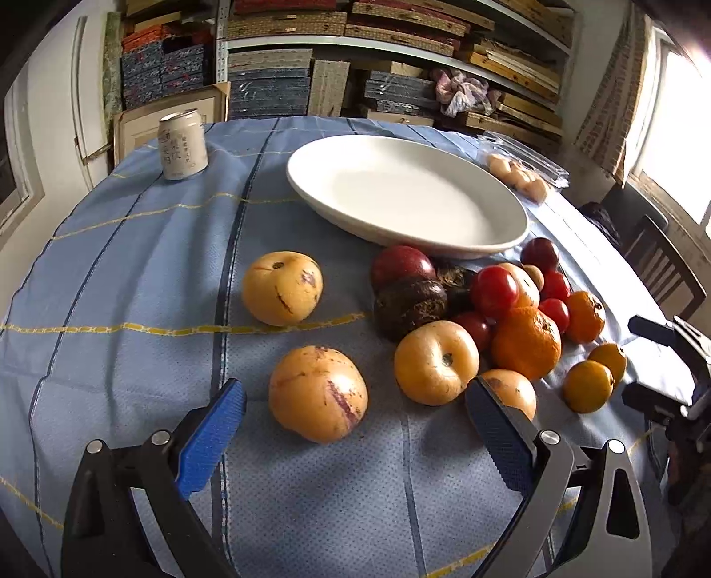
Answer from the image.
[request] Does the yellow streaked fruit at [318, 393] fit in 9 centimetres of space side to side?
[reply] yes
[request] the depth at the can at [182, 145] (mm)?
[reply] roughly 242 millimetres
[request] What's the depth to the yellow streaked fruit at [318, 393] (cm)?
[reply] roughly 10.2 centimetres
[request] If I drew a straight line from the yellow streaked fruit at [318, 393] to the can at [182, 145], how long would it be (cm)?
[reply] roughly 33.3 centimetres
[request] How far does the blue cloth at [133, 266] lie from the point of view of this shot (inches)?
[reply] roughly 6.9 inches
